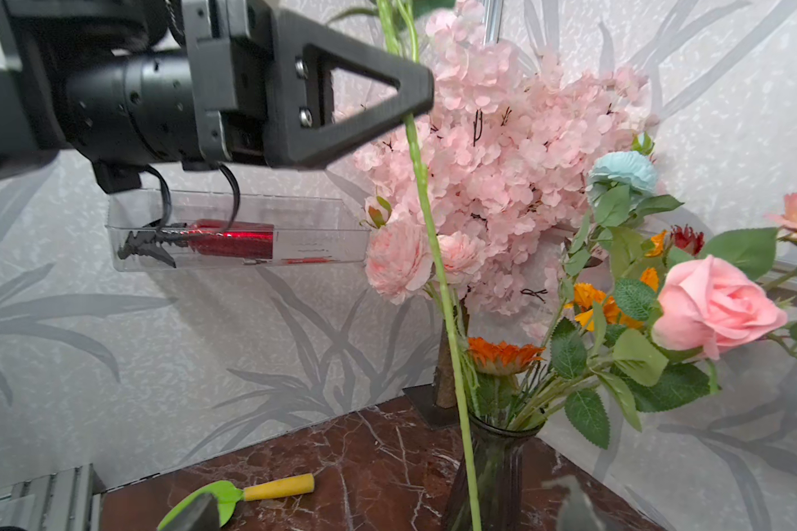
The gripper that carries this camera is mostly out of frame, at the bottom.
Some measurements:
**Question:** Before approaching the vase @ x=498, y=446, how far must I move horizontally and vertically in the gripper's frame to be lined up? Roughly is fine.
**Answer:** right by 12 cm, down by 25 cm

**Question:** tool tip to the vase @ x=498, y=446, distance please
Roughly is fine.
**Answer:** roughly 38 cm

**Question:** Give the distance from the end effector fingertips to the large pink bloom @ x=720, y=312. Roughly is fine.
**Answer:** roughly 22 cm

